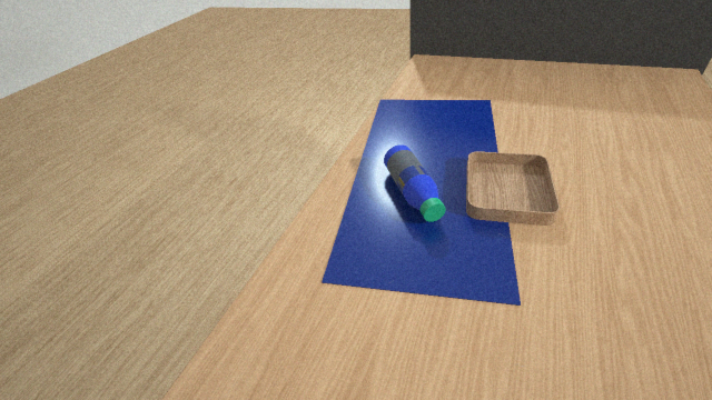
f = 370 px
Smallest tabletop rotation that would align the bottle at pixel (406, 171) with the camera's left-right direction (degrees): 74
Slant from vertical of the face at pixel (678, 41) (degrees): 0
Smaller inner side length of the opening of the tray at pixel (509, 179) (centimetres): 11
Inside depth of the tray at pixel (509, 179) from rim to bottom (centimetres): 2
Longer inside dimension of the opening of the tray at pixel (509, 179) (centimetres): 12
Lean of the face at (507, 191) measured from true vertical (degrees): 90
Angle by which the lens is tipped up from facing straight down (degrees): 49
